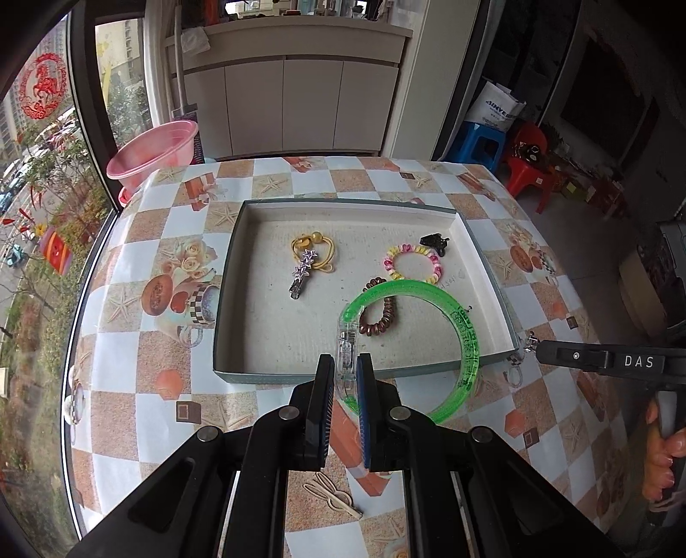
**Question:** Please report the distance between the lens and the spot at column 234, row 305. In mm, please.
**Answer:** About 249 millimeters

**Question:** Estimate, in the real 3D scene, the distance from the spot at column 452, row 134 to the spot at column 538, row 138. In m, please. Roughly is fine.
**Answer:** About 0.84 meters

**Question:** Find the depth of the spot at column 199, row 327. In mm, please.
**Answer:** About 234 millimeters

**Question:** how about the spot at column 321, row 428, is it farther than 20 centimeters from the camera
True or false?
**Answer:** False

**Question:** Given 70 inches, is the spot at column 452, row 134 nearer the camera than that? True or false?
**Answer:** True

